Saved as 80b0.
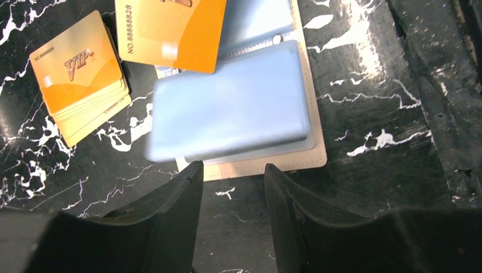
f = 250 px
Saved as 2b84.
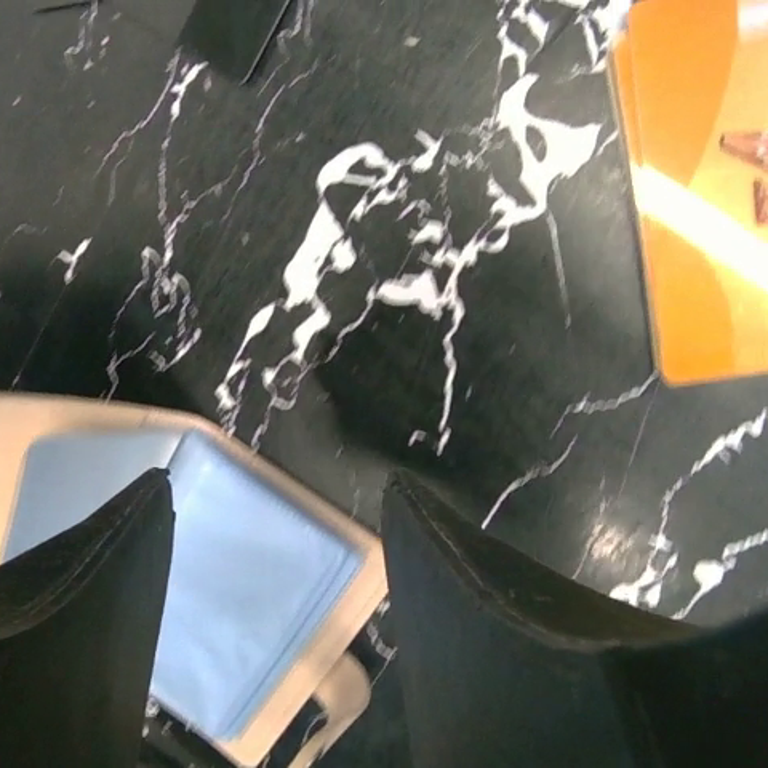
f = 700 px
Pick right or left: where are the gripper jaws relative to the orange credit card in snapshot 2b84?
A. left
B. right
A. left
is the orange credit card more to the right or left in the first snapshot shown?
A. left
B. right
A. left
